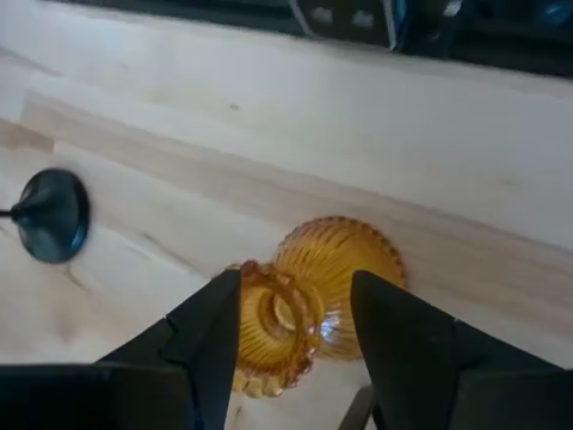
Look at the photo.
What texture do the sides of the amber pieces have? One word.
Ribbed

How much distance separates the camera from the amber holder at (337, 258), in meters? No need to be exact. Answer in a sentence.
The camera sees the amber holder at (337, 258) at a depth of 0.15 m.

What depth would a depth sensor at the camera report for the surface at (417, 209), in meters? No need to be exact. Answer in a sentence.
Seen from the camera, the surface at (417, 209) lies at a depth of 0.18 m.

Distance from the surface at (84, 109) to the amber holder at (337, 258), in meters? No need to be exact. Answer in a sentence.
The direct distance between the amber holder at (337, 258) and the surface at (84, 109) works out to 0.22 m.

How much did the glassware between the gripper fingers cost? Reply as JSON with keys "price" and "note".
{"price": null, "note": "can't tell the price from a photo"}

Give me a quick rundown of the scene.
Wrist-camera view looking down at a light wooden surface, with two dark gripper fingers reaching in from the bottom around some translucent amber glassware. A dark round object with a thin stem sits at the left. Dark equipment runs along the top edge, and the image is a bit blurry.

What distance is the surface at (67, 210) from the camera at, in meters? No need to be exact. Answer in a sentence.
From the look of it, the surface at (67, 210) is 0.25 m from the camera.

